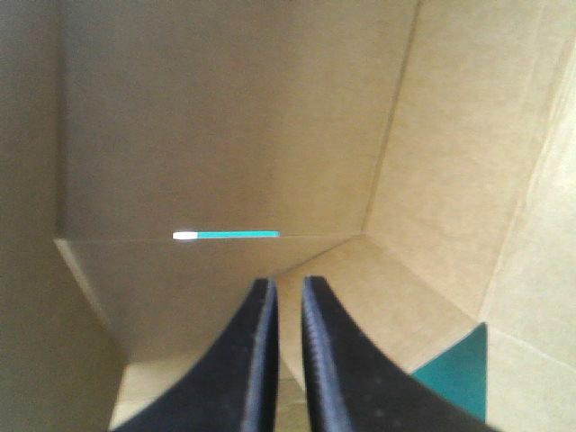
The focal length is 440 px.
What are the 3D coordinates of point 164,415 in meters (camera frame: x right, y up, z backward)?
(-0.017, -0.031, -0.062)

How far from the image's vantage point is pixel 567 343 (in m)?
0.195

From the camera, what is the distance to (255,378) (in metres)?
0.073

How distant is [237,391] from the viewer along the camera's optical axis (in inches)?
2.71

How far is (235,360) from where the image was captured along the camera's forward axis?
78 mm

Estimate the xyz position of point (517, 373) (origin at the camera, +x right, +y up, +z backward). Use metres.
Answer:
(0.111, -0.086, -0.215)

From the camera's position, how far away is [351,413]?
2.41 inches

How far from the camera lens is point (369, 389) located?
0.068 meters

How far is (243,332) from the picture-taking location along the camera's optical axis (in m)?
0.088

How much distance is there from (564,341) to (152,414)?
0.643 ft

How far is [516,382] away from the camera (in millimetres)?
216

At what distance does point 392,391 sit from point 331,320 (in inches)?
1.00

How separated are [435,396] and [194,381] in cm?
3.7
